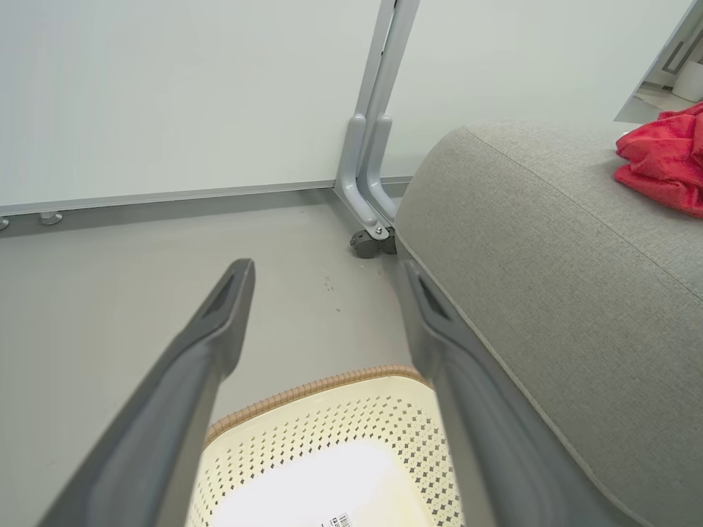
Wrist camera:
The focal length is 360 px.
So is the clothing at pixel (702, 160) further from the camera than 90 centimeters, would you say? No.
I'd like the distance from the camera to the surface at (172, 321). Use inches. 21.6
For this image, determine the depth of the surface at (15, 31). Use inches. 15.5
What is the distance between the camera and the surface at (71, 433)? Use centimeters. 40.3
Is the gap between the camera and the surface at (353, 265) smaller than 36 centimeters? No.
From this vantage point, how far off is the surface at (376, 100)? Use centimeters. 74.0
